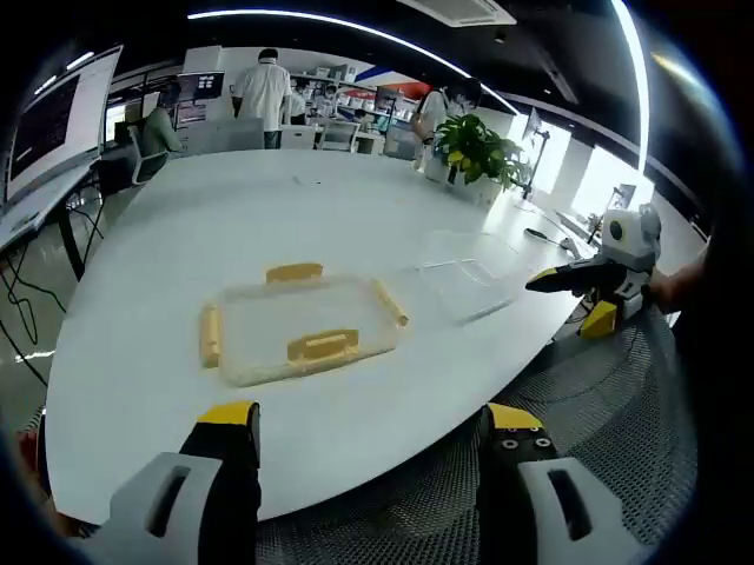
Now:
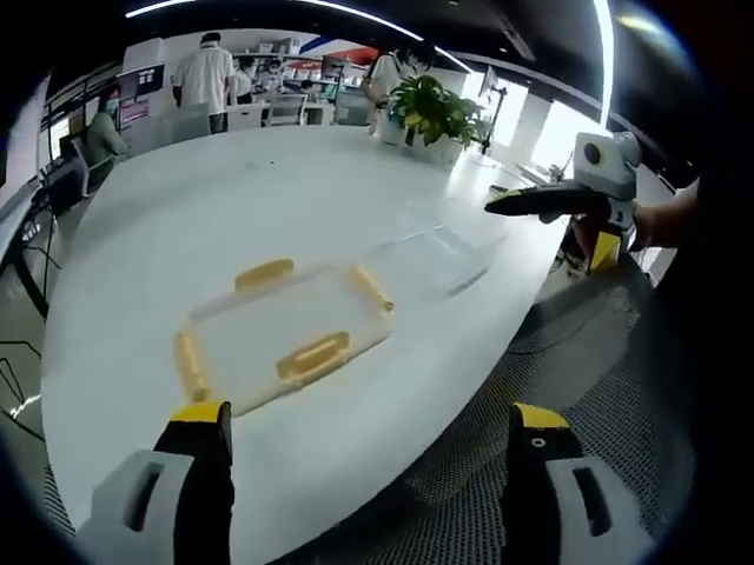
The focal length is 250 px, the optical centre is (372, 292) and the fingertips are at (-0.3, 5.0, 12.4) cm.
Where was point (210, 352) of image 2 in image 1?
[231, 328]
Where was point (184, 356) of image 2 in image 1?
[206, 325]
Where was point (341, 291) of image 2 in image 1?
[360, 299]
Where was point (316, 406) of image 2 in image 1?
[317, 393]
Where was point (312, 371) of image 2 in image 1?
[320, 360]
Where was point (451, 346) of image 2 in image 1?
[458, 366]
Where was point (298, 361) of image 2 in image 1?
[308, 347]
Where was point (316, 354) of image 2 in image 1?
[325, 344]
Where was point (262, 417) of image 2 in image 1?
[265, 391]
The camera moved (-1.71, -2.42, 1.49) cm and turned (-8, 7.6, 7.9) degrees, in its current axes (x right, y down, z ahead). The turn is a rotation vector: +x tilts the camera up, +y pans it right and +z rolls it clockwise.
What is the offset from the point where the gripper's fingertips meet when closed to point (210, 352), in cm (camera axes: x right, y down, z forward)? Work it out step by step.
Same point in image 1: (231, 328)
Lens distortion: large, but it mostly cancels out here
Corrected for the turn = (231, 328) rotated by (8, -7.6, -7.9) degrees = (191, 317)
Disparity in y = 317 - 352 = -35 px
Pixels from centre = 317 - 292 = 25 px
Depth = (focal length * move down - pixels from centre * move ahead) / disparity = (250 * (-2.42) - 25 * 1.49) / (-35) = (-605 - 37.25) / (-35) = -642.25 / (-35) = 18.4 cm
Right of the camera: about -14.5 cm
Down from the camera: about 5.3 cm
From the fingertips = (right, down, depth) - fingertips = (-14.5, 5.3, 18.4) - (-0.3, 5.0, 12.4) = (-14.2, 0.3, 6.0) cm
If I closed now, would that point be between the fingertips? no
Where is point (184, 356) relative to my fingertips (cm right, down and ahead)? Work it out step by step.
Same point in image 1: (206, 325)
Lens distortion: too large to triangulate
Depth by eye: about 15.0 cm
Right of the camera: about -14.7 cm
Down from the camera: about 5.0 cm
From the fingertips = (right, down, depth) - fingertips = (-14.7, 5.0, 15.0) - (-0.3, 5.0, 12.4) = (-14.4, 0.0, 2.6) cm
If I closed now, would that point be between the fingertips? no
